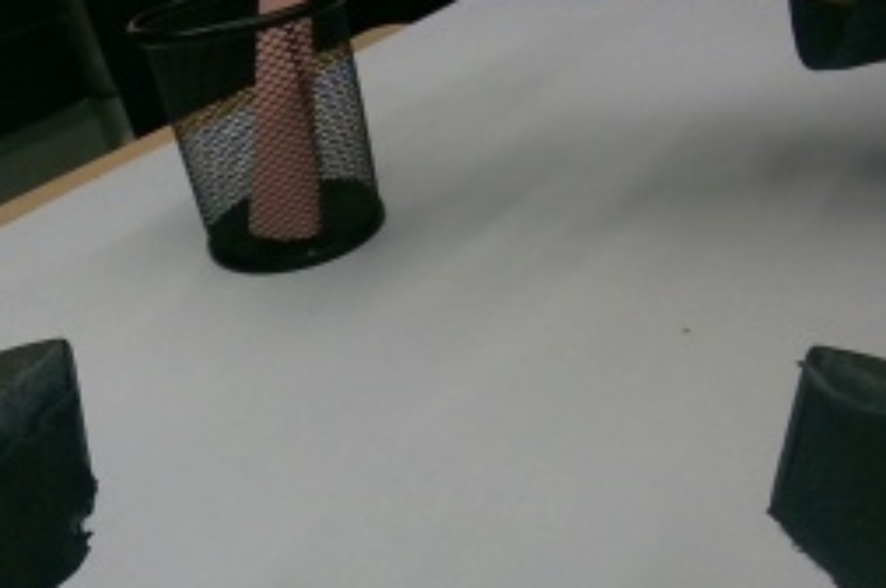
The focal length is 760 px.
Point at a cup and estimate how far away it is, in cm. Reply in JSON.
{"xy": [246, 47], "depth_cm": 27.3}
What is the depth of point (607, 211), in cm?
32.3
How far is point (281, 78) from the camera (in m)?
0.28
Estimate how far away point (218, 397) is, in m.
0.26
